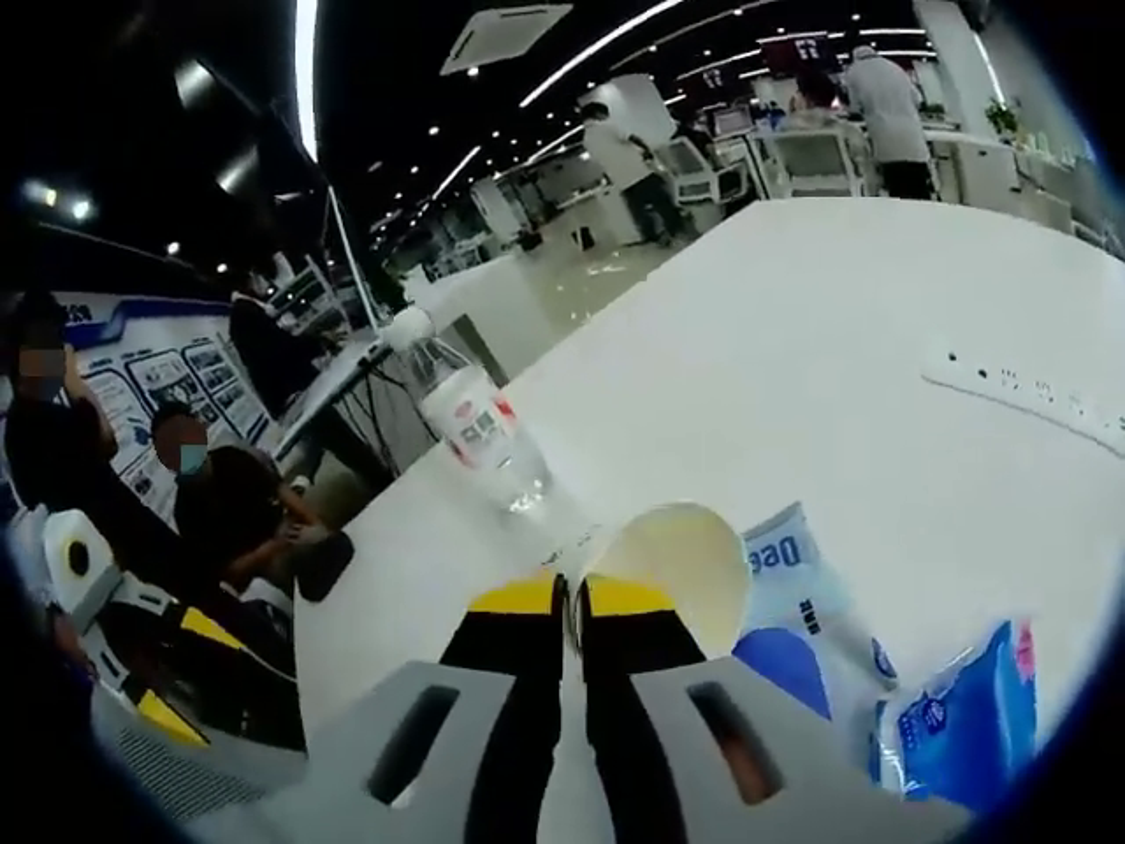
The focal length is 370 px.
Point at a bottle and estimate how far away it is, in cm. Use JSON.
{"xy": [466, 408], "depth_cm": 24.2}
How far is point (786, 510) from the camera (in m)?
0.16
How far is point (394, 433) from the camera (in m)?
1.70
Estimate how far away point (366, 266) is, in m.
0.50
